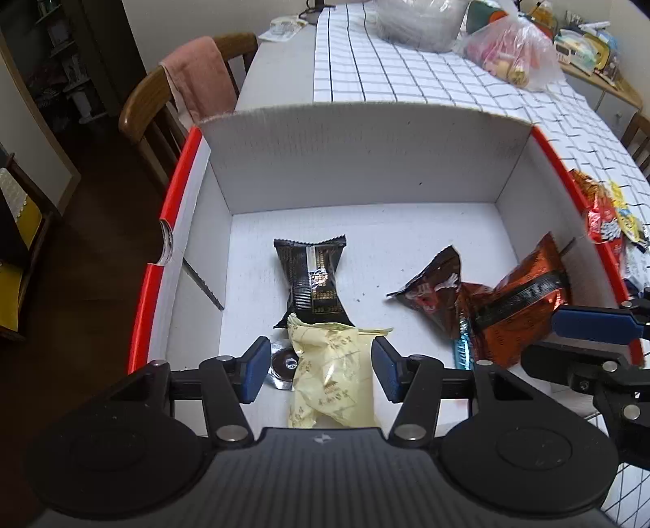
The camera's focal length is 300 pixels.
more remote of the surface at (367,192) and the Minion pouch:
no Minion pouch in view
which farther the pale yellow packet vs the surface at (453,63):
the surface at (453,63)
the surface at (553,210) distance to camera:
18.4 cm
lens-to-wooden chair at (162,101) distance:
49.3 cm
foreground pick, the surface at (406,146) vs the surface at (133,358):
the surface at (133,358)
